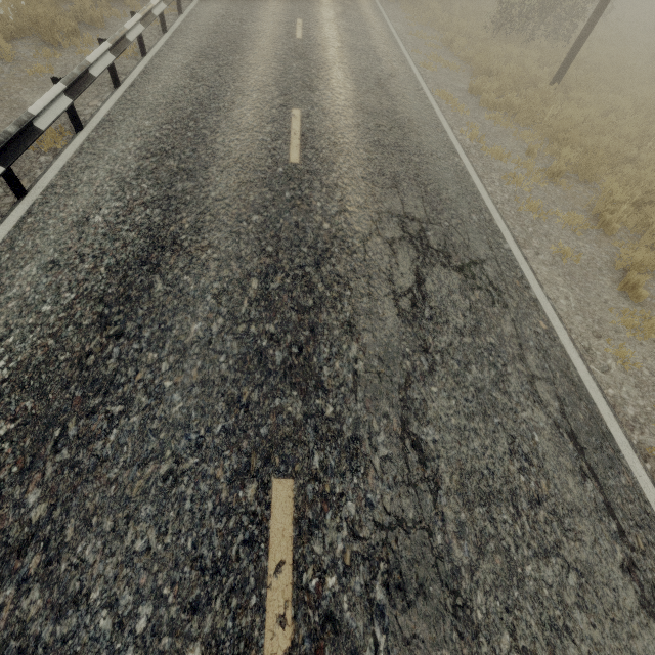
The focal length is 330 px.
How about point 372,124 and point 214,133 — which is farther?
point 372,124

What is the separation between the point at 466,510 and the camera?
2.84m

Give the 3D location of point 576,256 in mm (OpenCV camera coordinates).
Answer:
(4340, -1239, 5703)

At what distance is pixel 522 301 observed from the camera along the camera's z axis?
181 inches

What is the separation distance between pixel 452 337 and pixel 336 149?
441cm

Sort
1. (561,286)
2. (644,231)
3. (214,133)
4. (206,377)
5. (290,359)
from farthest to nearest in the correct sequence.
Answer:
1. (644,231)
2. (214,133)
3. (561,286)
4. (290,359)
5. (206,377)

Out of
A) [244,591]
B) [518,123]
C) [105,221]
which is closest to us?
[244,591]

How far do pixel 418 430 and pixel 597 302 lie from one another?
4.06m

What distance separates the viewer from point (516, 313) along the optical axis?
4430mm

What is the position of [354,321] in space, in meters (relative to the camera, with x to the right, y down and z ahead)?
(0.32, -0.07, 3.87)

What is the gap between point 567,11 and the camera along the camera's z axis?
1522 centimetres

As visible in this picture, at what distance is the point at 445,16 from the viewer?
49.4ft

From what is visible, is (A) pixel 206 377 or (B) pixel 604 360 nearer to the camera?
(A) pixel 206 377

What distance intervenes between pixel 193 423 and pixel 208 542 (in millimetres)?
953

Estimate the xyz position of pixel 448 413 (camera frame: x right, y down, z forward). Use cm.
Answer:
(124, 89, 336)

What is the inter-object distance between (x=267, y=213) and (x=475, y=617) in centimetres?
494

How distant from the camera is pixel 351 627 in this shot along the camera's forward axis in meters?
2.28

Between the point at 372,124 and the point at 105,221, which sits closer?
the point at 105,221

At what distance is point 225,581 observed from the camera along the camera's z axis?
2.33 meters

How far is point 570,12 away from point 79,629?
23194mm

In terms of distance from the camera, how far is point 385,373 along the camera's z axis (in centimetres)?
352

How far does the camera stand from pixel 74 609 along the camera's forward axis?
7.08 ft

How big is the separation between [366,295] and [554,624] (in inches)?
132
